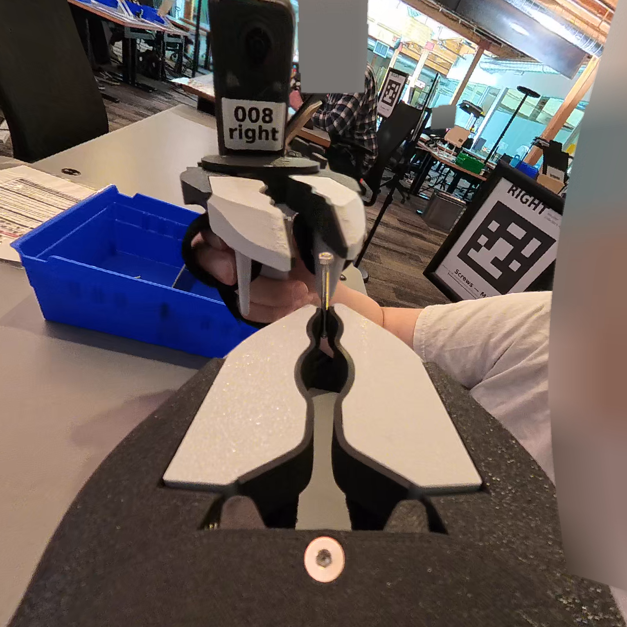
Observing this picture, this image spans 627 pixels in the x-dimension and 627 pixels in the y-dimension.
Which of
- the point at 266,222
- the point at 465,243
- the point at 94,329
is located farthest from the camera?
the point at 465,243

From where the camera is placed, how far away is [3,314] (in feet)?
1.298

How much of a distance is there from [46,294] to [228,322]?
197 mm

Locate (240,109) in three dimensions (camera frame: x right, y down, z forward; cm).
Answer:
(-4.3, -12.4, 21.0)

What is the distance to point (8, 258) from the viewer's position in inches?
18.34

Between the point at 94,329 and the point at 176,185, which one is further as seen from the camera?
the point at 176,185

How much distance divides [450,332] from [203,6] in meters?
6.752

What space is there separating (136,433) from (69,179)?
88.8 cm

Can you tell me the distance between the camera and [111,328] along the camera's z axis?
413mm

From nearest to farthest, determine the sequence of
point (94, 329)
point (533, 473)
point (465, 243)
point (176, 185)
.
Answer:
1. point (533, 473)
2. point (94, 329)
3. point (465, 243)
4. point (176, 185)

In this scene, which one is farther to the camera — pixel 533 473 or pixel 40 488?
pixel 40 488

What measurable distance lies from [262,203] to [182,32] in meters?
6.106

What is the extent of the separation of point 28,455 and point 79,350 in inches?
5.07

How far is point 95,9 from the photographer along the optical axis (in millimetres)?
3012

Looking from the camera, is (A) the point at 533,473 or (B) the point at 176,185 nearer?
(A) the point at 533,473

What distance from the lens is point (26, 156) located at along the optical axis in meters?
0.981

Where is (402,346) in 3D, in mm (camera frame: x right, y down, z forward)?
(29, 11, 101)

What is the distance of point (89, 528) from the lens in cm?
5.6

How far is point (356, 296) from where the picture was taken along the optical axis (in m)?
0.457

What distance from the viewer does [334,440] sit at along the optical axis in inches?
2.94

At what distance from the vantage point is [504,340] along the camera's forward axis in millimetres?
358

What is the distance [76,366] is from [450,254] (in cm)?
78.2

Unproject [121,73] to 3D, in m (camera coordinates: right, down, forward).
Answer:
(-2.415, -3.052, 4.497)
